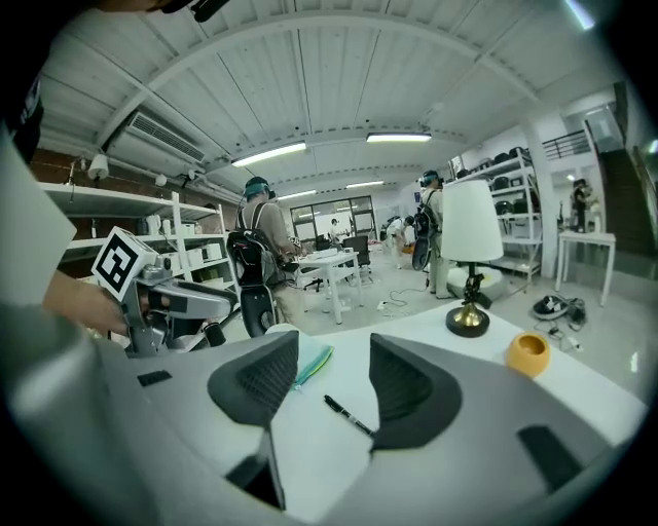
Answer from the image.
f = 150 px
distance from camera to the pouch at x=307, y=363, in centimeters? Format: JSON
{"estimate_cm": 32.4}
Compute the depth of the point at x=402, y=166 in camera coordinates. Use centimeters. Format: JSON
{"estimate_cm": 404.1}
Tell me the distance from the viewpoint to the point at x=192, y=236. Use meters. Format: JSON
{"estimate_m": 1.695}
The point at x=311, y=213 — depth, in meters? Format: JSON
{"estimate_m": 4.473}
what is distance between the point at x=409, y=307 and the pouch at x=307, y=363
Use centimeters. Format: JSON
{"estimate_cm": 190.0}
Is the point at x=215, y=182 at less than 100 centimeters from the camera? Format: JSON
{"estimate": false}
